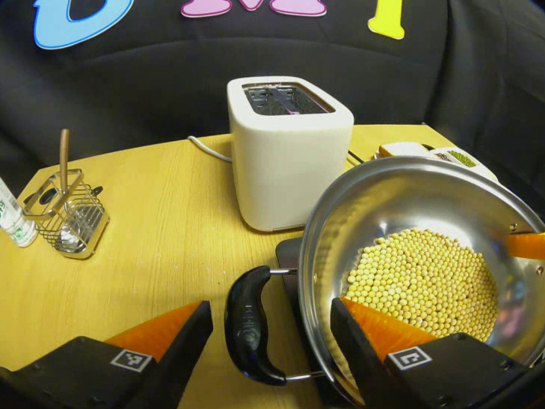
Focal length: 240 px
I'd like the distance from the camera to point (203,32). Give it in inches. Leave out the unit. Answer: 16
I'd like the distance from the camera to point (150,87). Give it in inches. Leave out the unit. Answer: 19
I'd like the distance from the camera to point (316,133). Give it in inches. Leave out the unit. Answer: 8
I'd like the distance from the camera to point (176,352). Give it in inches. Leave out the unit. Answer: 3
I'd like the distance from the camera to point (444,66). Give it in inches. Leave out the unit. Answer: 22
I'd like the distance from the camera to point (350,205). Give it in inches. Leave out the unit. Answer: 8
